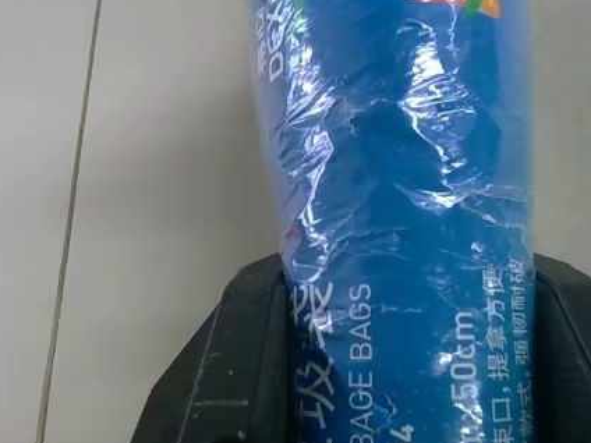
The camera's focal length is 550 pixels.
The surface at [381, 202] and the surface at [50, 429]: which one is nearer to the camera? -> The surface at [381, 202]
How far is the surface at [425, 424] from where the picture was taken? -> 6.3 cm
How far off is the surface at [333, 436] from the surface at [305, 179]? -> 3.5 cm
